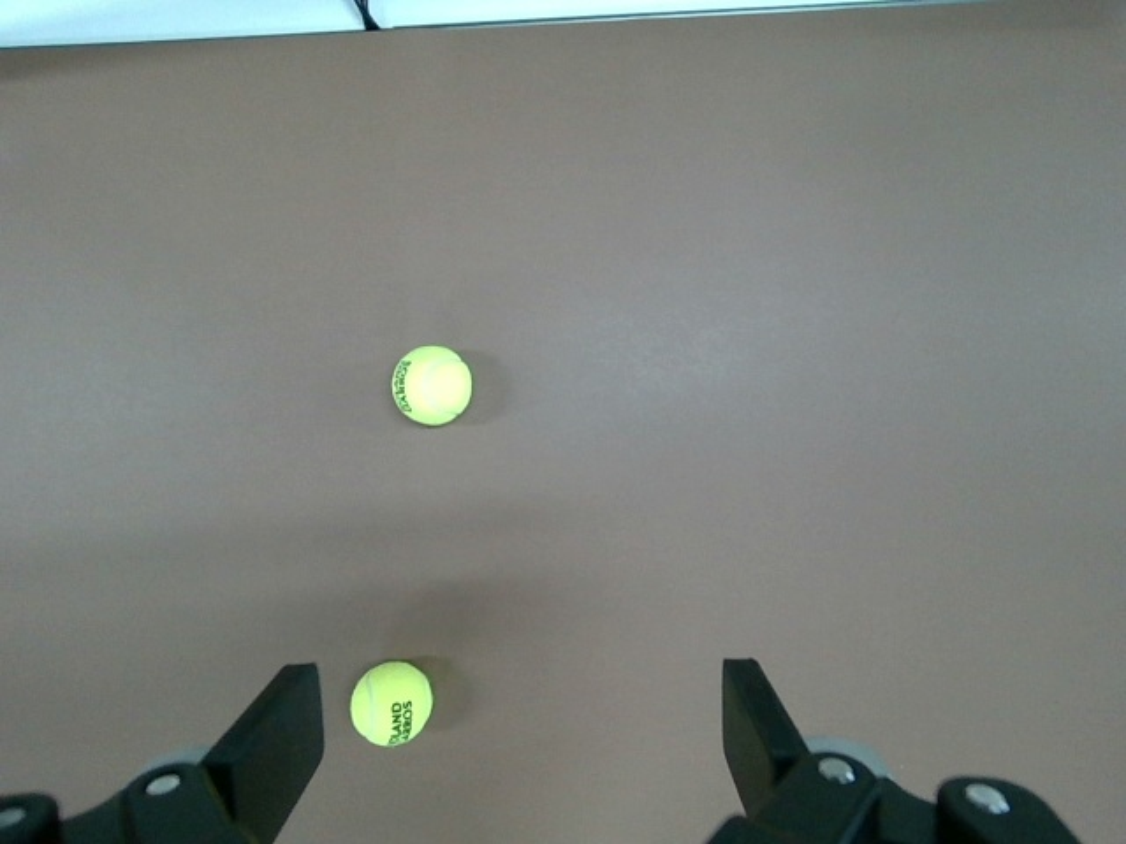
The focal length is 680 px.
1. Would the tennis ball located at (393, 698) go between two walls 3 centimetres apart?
no
